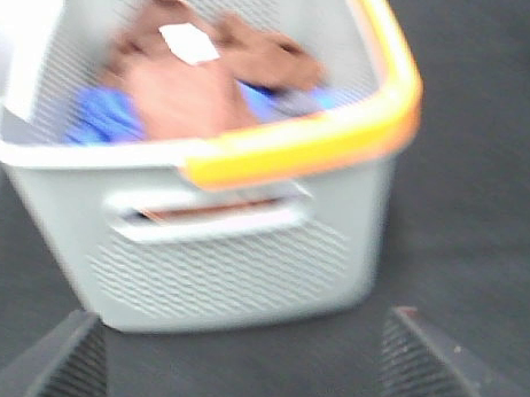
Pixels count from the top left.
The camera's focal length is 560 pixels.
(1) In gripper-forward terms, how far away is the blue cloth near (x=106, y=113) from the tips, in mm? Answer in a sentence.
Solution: Only counting the approach direction, the blue cloth near (x=106, y=113) is forward of the fingertip plane by 413 millimetres.
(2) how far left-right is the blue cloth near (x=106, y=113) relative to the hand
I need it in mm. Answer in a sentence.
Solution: Relative to the jaws, the side-to-side position of the blue cloth near (x=106, y=113) is 117 millimetres left.
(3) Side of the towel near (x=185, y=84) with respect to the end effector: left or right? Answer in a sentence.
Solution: In the photo, the towel near (x=185, y=84) is found to the left of the gripper.
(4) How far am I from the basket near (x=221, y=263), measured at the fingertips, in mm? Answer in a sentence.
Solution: The separation between the fingertips and the basket near (x=221, y=263) measures 258 millimetres.
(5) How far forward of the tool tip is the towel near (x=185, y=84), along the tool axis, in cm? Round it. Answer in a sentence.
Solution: Along where the gripper points, the separation between its tips and the towel near (x=185, y=84) is 39 centimetres.
